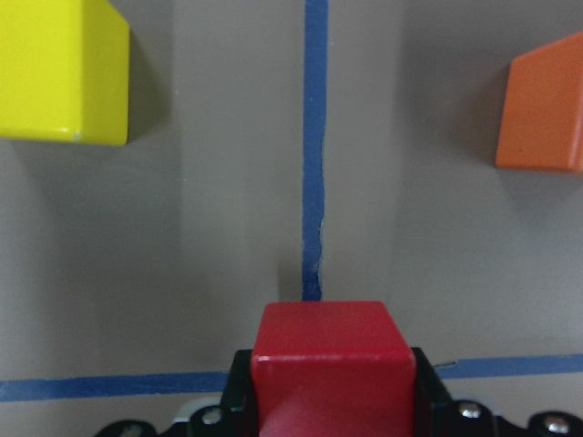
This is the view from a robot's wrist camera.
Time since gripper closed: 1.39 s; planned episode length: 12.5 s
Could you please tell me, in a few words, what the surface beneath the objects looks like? Flat grey surface with blue lines
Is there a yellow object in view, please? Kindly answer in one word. Yes
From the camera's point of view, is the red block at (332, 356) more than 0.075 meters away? Yes
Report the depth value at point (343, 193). 0.188 meters
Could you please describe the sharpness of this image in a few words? Slightly soft and blurry
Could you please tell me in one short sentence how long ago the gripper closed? The gripper closed 1.39 s ago.
